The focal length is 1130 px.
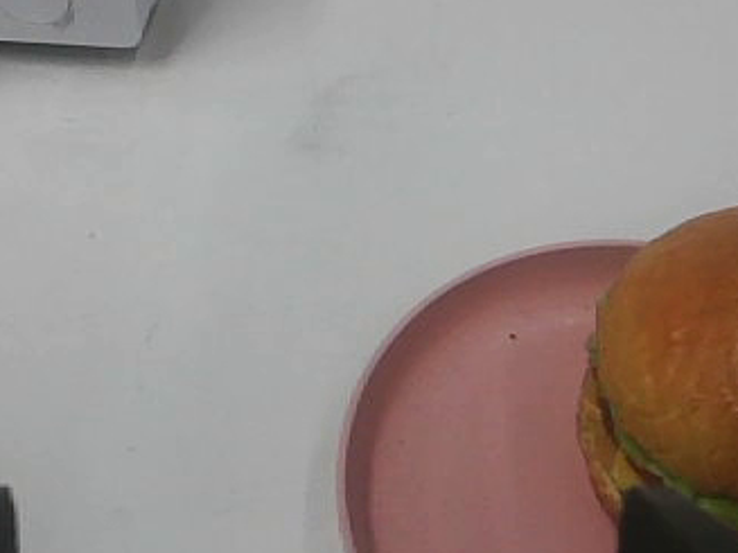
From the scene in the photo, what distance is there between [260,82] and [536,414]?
21.5cm

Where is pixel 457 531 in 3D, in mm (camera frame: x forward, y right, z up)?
(374, 29, -84)

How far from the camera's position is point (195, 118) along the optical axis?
50.8 cm

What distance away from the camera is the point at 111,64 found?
0.53m

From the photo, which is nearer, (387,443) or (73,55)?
(387,443)

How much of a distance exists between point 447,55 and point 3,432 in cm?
27.2

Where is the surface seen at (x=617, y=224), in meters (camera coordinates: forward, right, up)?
(0.472, 0.103, 0.022)

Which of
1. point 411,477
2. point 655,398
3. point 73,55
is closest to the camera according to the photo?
point 655,398

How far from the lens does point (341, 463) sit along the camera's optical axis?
0.37 m

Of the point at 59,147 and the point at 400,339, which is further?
the point at 59,147

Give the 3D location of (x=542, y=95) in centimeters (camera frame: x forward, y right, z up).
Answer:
(52.2, 8.0, 8.3)

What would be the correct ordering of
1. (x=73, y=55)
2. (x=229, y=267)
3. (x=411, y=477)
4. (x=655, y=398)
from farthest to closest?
(x=73, y=55)
(x=229, y=267)
(x=411, y=477)
(x=655, y=398)

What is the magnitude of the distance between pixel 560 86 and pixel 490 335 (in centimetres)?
15.8

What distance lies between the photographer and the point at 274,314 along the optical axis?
0.44 meters

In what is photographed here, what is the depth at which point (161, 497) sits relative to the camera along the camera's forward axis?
386 millimetres

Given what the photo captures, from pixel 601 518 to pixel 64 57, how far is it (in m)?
0.33

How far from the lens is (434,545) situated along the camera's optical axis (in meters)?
0.37

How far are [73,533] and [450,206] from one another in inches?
8.00

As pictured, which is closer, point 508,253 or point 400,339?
point 400,339

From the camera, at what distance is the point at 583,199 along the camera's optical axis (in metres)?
0.48

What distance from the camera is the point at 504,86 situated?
0.53 m

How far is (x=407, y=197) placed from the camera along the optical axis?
47.9 centimetres

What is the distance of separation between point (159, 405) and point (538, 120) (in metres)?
0.22
